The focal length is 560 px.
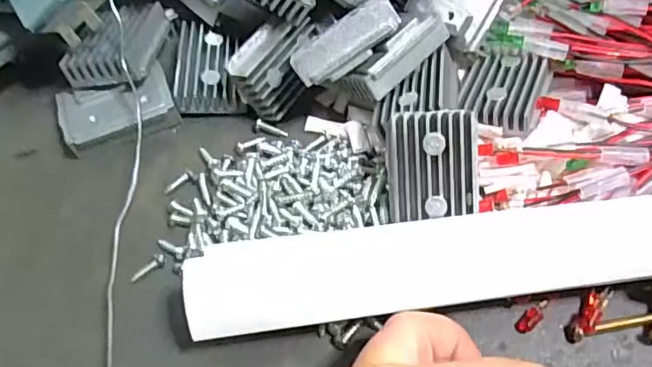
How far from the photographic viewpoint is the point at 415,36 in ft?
0.74

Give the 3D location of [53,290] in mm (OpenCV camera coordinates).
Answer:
(-101, 40, 223)

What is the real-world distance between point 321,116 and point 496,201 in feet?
0.28

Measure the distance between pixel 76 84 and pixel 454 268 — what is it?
175 mm

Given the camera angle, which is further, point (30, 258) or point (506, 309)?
point (30, 258)

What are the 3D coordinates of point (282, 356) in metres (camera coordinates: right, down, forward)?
(-0.015, 0.060, 0.199)

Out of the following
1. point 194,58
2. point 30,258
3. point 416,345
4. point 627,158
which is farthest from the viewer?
point 194,58

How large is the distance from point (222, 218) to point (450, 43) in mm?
120

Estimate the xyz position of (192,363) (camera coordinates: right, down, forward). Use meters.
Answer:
(-0.046, 0.062, 0.203)

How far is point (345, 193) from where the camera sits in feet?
0.73

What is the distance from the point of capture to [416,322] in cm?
16.6

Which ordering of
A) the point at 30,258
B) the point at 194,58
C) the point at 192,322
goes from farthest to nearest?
1. the point at 194,58
2. the point at 30,258
3. the point at 192,322

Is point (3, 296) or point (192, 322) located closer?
point (192, 322)

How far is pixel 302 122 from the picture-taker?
0.25 m

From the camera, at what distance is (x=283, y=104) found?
0.812ft

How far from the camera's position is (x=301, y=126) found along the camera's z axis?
9.82 inches

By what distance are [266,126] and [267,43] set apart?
0.04m

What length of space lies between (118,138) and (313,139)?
8.1 centimetres

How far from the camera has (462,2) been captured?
233 mm

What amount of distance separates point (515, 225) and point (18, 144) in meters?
0.21

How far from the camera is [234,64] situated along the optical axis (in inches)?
9.34

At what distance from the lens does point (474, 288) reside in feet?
0.66
